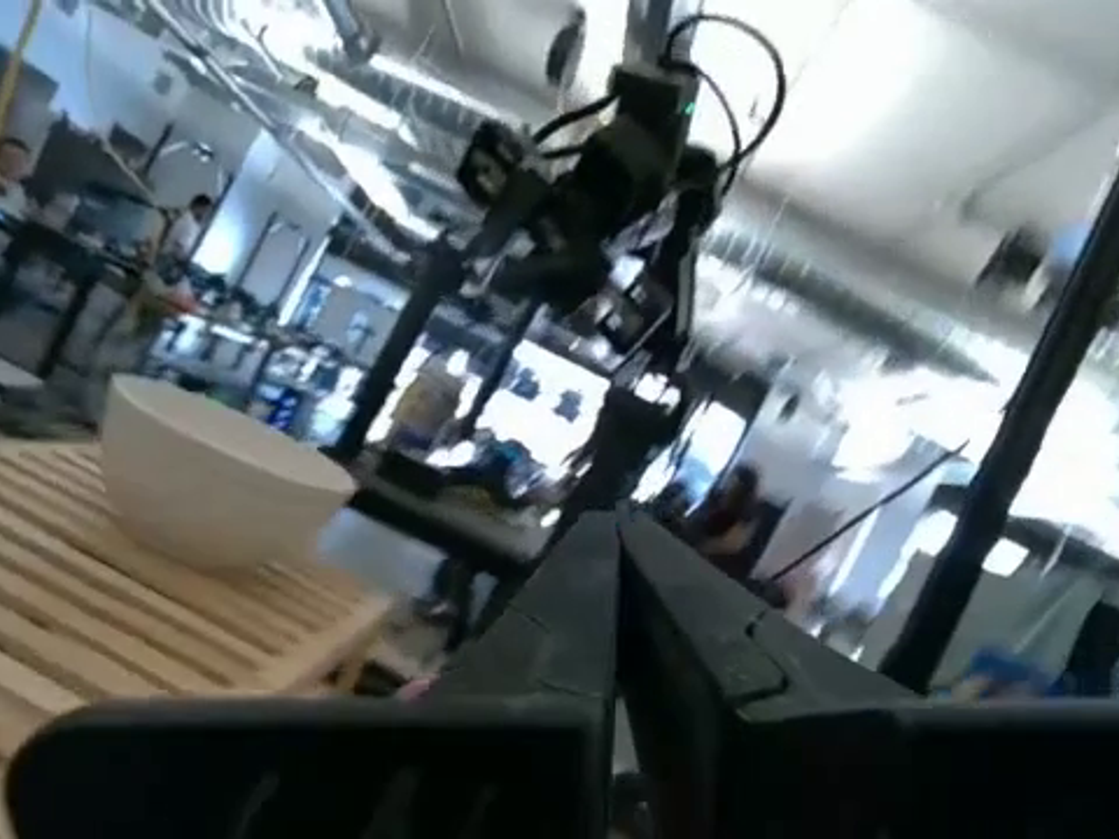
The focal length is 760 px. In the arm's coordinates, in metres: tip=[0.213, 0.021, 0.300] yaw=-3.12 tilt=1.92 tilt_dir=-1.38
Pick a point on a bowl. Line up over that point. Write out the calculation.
Bowl: at (217, 476)
Going straight down, the gripper lands: below the image
Offset right in the image: about -0.170 m
Offset up in the image: about 0.286 m
Image right, in the arm's axes = (cos(yaw), sin(yaw)) = (cos(-3.12), sin(-3.12)) = (-1.000, -0.022)
Image up, in the arm's axes = (-sin(yaw), cos(yaw)) = (0.022, -1.000)
Move = offset right * image right + offset up * image up = -0.170 * (-1.000, -0.022) + 0.286 * (0.022, -1.000) = (0.176, -0.282) m
Target = tip + move = (0.213, 0.021) + (0.176, -0.282) = (0.389, -0.261) m
Length of the move = sqrt(0.176^2 + (-0.282)^2) = 0.332 m
Already lined up (within 0.02 m)? 0.332 >= 0.02, so no
